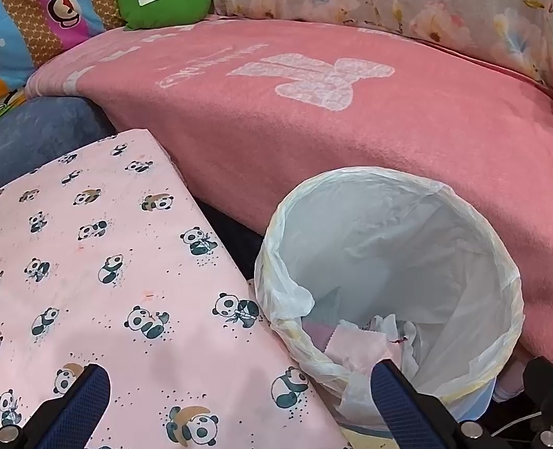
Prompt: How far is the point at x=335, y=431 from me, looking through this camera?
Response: 6.7 inches.

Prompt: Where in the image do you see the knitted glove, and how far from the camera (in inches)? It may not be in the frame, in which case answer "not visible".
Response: not visible

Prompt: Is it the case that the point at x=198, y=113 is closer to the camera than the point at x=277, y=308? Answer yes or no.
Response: No.

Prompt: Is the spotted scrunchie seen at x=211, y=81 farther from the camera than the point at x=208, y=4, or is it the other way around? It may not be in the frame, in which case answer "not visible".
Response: not visible

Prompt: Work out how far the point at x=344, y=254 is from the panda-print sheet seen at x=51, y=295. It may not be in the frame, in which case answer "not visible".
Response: 13.4 inches.

